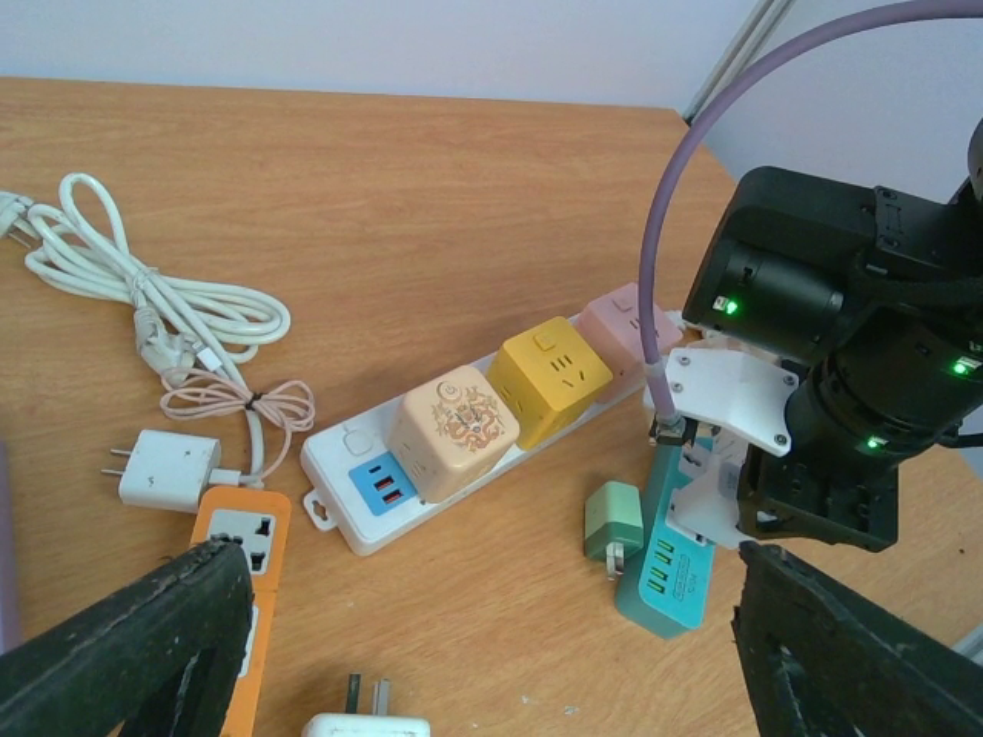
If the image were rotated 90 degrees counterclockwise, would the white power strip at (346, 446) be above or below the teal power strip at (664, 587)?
below
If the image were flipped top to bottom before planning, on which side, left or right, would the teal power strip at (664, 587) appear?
right
